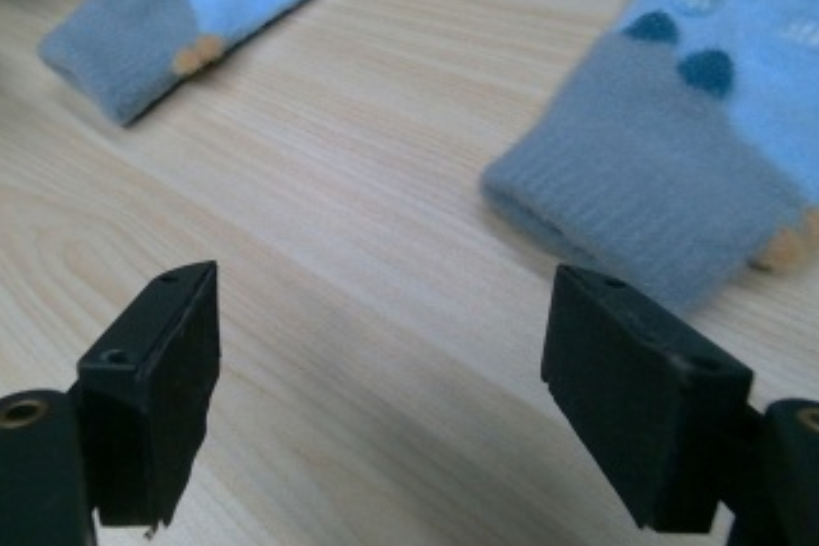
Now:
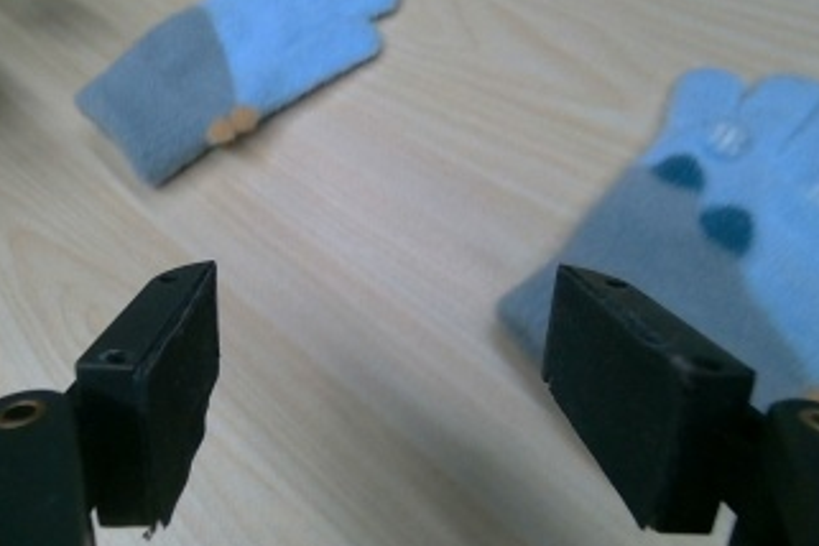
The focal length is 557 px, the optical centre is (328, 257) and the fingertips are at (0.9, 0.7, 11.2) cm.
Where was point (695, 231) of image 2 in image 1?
[673, 83]
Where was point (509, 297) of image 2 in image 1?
[492, 166]
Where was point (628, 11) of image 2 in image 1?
out of view
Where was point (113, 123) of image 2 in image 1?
[76, 63]
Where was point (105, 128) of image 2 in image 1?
[70, 73]
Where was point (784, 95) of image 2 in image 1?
out of view
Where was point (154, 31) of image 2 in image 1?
out of view
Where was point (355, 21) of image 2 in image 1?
out of view
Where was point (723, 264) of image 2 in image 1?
[706, 109]
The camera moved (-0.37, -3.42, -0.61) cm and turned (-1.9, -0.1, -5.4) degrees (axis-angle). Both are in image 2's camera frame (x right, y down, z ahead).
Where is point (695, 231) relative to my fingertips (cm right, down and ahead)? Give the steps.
In image 1: (673, 83)
Lens distortion: small
With the camera's turn undone = (673, 83) rotated by (1.9, 0.1, 5.4) degrees = (694, 96)
Parallax in y = 96 - 231 = -135 px
Pixels from centre = 96 - 257 = -161 px
Depth = (focal length * move down - pixels from centre * move ahead) / parallax = (557 * (-3.42) - (-161) * (-0.61)) / (-135) = (-1904.94 - 98.21) / (-135) = -2003.15 / (-135) = 14.8 cm
Right of the camera = (x - centre x) * depth / focal length = (695 - 328) * 14.8 / 557 = 9.8 cm
Down from the camera = (y - centre y) * depth / focal length = (231 - 257) * 14.8 / 557 = -0.7 cm
Offset = (right, down, depth) - fingertips = (9.8, -0.7, 14.8) - (0.9, 0.7, 11.2) = (8.9, -1.4, 3.6) cm
Is that point where the fingertips would close? no
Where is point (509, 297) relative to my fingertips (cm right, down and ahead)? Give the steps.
In image 1: (492, 166)
Lens distortion: small
With the camera's turn undone = (492, 166) rotated by (1.9, 0.1, 5.4) degrees = (503, 163)
Parallax in y = 163 - 297 = -134 px
Pixels from centre = 163 - 257 = -94 px
Depth = (focal length * move down - pixels from centre * move ahead) / parallax = (557 * (-3.42) - (-94) * (-0.61)) / (-134) = (-1904.94 - 57.34) / (-134) = -1962.28 / (-134) = 14.6 cm
Right of the camera = (x - centre x) * depth / focal length = (509 - 328) * 14.6 / 557 = 4.7 cm
Down from the camera = (y - centre y) * depth / focal length = (297 - 257) * 14.6 / 557 = 1.0 cm
Offset = (right, down, depth) - fingertips = (4.7, 1.0, 14.6) - (0.9, 0.7, 11.2) = (3.8, 0.3, 3.4) cm
Is that point where the fingertips would close? no
